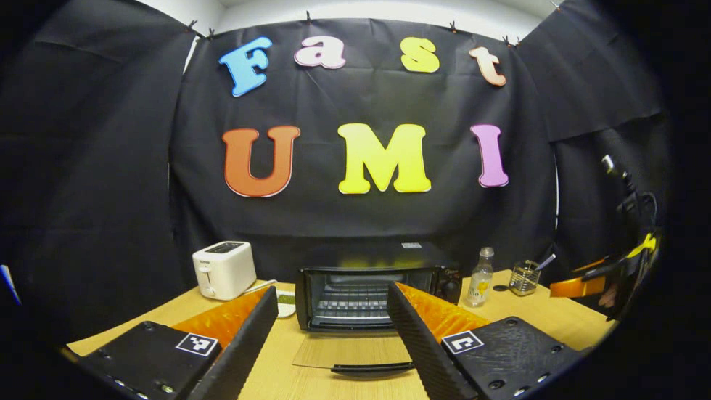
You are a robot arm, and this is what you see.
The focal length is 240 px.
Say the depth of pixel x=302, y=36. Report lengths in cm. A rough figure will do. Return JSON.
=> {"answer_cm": 80}
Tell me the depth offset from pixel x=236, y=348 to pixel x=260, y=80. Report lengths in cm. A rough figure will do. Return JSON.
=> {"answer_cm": 72}
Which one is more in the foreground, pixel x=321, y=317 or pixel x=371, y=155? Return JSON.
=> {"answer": "pixel x=321, y=317"}
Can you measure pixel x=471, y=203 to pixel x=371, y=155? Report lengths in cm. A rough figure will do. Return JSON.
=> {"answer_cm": 43}
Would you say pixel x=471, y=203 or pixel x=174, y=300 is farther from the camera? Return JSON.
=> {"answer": "pixel x=471, y=203"}
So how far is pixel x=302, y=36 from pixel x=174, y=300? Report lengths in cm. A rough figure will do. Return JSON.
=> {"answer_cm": 128}
